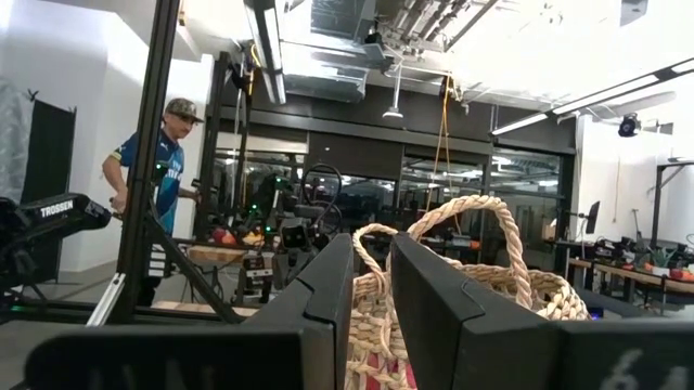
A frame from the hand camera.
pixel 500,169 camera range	4.49 m
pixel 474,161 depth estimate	4.45 m
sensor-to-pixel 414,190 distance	4.33 m
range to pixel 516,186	4.48 m
